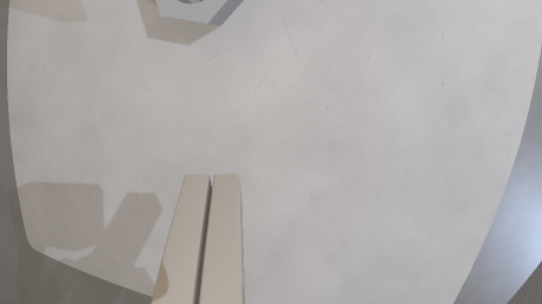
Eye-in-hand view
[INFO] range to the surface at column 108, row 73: 0.170m
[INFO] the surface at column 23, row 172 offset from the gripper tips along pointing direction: 0.087m
